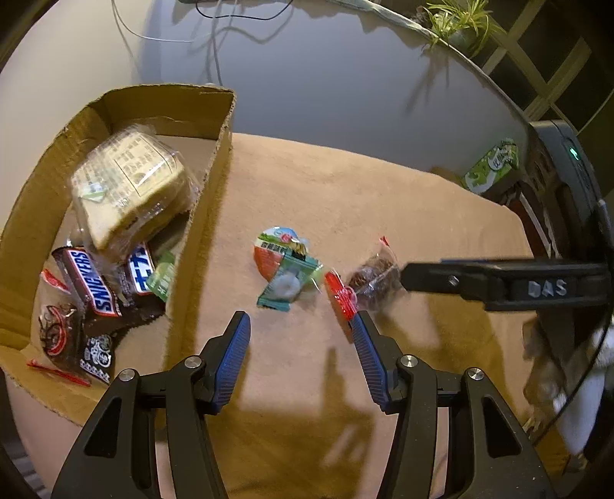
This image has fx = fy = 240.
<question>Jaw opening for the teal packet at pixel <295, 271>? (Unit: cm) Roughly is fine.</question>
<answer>2</answer>
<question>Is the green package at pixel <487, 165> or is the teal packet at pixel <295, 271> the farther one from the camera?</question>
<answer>green package</answer>
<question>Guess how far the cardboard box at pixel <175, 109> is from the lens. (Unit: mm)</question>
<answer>182</answer>
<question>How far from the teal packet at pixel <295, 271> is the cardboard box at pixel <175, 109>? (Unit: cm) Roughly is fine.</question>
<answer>20</answer>
